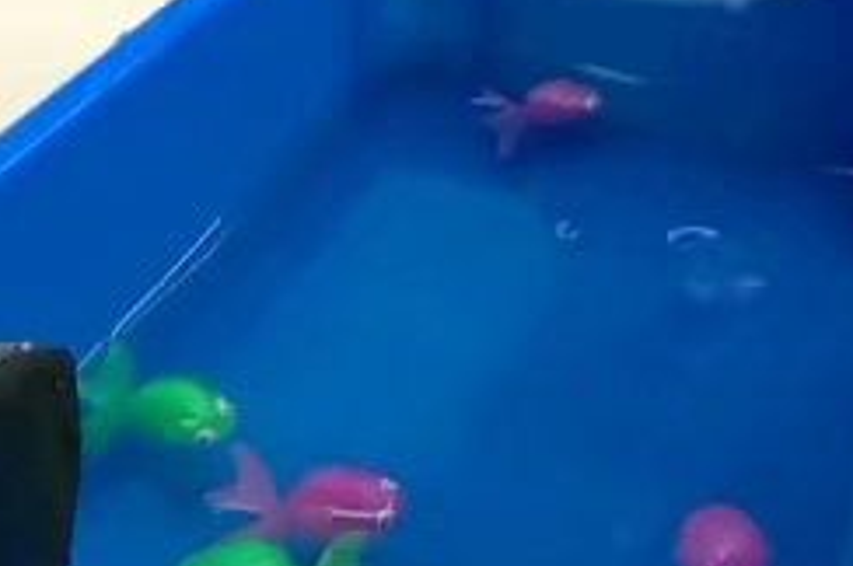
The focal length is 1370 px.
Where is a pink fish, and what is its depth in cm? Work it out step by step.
Position in the image: (340, 497)
Edges: (231, 486), (392, 521)
Apparent span = √((392 - 231)² + (521 - 486)²) = 165 px
Actual span ≈ 3.3 cm
Distance = focal length × actual span / apparent span = 1370 × 3.3 / 165 = 27.4 cm
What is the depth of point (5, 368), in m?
0.08
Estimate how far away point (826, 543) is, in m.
0.26
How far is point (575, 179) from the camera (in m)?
0.37
